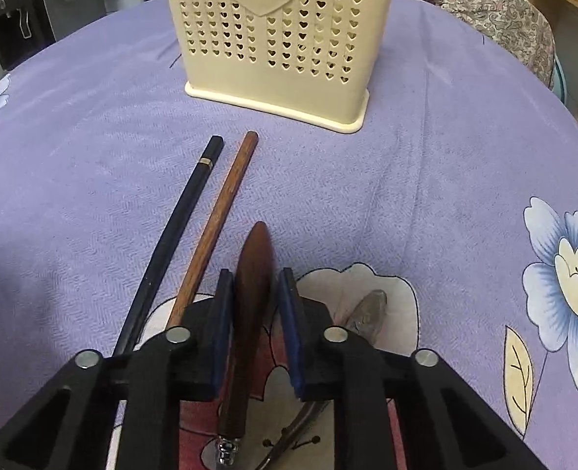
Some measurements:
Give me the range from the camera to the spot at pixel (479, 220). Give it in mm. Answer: about 156 mm
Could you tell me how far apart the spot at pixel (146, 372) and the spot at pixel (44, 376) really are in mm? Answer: about 91 mm
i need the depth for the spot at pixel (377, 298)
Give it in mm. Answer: about 129 mm
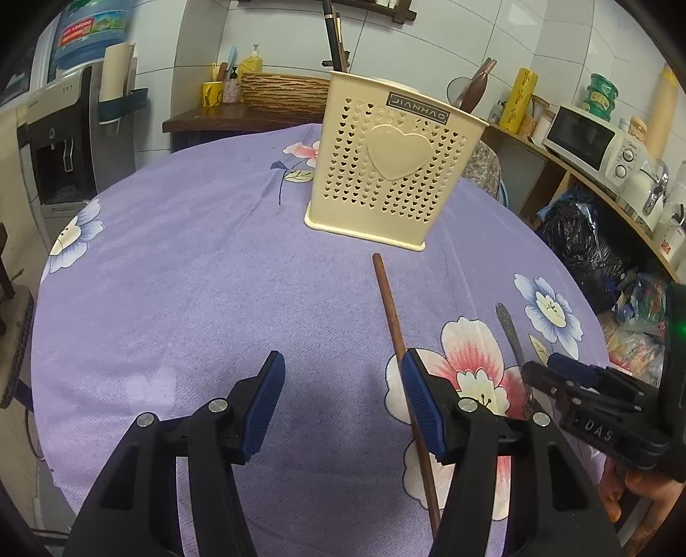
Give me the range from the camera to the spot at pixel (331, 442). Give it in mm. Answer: about 126 mm
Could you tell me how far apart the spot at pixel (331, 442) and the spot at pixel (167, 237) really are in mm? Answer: about 216 mm
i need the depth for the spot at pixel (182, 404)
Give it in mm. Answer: about 116 mm
